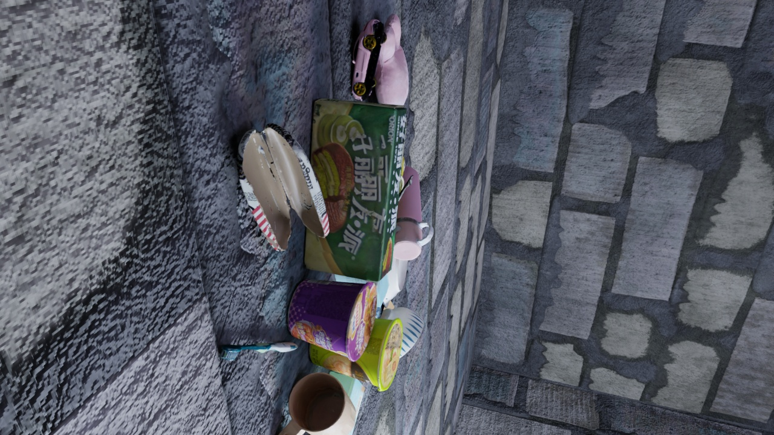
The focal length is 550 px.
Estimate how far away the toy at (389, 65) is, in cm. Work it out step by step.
Opposite edges: (392, 14), (391, 105)
Physical size across the line of sight ≈ 15.1 cm
Size in pixels = √((392 − 391)² + (105 − 14)²) = 91 px
Distance from the camera = focal length × physical size / size in pixels = 550 × 15.1 / 91 = 91.3 cm
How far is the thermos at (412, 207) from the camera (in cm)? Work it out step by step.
Opposite edges: (412, 167), (403, 260)
Physical size across the line of sight ≈ 17.3 cm
Size in pixels = √((412 − 403)² + (260 − 167)²) = 93 px
Distance from the camera = focal length × physical size / size in pixels = 550 × 17.3 / 93 = 102.3 cm
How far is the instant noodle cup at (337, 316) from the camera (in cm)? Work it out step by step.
Opposite edges: (287, 318), (376, 318)
Physical size across the line of sight ≈ 12.4 cm
Size in pixels = 376 − 287 = 89 px
Distance from the camera = focal length × physical size / size in pixels = 550 × 12.4 / 89 = 76.6 cm
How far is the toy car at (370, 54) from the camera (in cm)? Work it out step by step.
Opposite edges: (375, 19), (357, 100)
Physical size across the line of sight ≈ 12.6 cm
Size in pixels = √((375 − 357)² + (100 − 19)²) = 83 px
Distance from the camera = focal length × physical size / size in pixels = 550 × 12.6 / 83 = 83.5 cm
